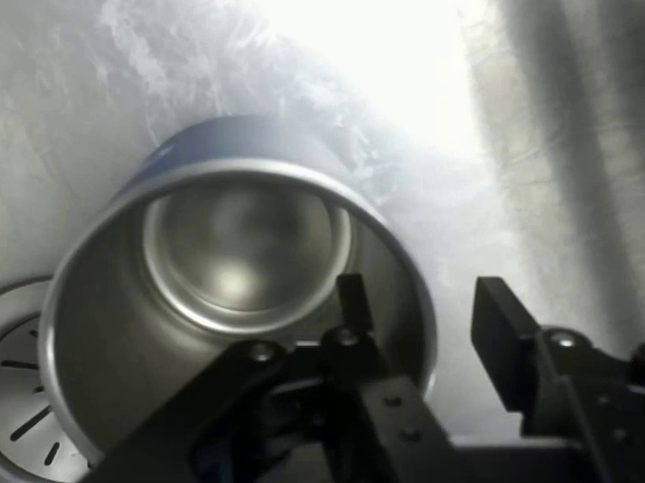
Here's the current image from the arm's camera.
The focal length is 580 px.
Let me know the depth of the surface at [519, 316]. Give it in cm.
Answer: 14.3 cm
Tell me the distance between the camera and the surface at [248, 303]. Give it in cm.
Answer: 21.8 cm
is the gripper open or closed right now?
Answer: It's open.
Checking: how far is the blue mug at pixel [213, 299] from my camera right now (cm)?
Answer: 21.5 cm
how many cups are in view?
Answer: There is one cup.
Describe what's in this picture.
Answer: A black gripper reaches over a metal cup with a bluish outside, lying in what looks like a metal sink next to a slotted drain.
